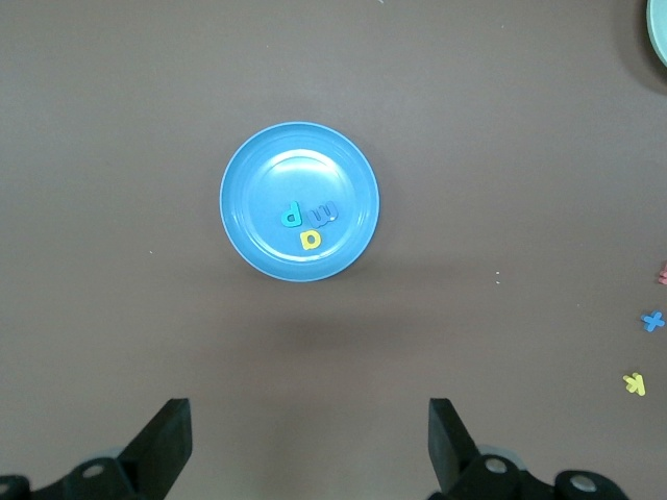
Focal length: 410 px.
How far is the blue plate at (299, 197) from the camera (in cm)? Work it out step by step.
Actual size ≈ 19.6 cm
Edges: (299, 122), (299, 280)
Size in the image = 280 - 122 = 158 px
Distance from the camera = focal length · actual size / size in the image = 410 · 19.6 / 158 = 50.9 cm
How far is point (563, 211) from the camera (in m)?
0.525
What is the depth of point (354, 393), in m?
0.572
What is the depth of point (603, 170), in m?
0.514
